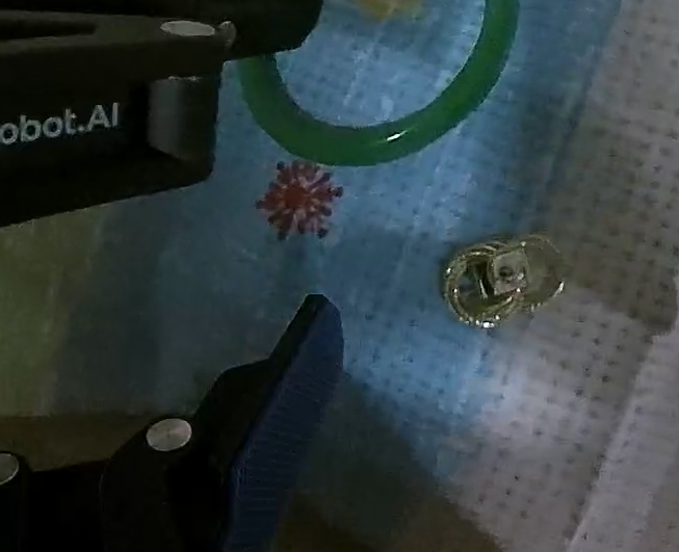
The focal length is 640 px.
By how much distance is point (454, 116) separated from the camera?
0.139 metres

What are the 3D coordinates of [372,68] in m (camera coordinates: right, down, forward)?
(0.007, -0.050, 0.149)

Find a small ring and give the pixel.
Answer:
(503,282)

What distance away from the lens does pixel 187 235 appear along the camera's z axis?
0.547ft

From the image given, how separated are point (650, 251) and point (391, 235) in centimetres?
5.7

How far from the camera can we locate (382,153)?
0.479 ft

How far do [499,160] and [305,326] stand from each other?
0.058m

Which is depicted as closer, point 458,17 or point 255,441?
point 255,441

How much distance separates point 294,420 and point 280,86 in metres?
0.092

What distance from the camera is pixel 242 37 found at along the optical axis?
0.373 feet

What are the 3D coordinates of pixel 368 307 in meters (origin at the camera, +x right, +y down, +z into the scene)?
(0.006, 0.007, 0.146)

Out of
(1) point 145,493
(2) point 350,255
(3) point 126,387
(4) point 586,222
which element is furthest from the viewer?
(3) point 126,387

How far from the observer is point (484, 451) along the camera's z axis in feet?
0.436

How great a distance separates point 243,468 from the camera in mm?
85

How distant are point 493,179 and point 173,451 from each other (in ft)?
0.290

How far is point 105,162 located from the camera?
0.078 m

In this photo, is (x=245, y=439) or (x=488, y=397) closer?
(x=245, y=439)

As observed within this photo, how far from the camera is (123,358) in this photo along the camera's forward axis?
17.2 cm
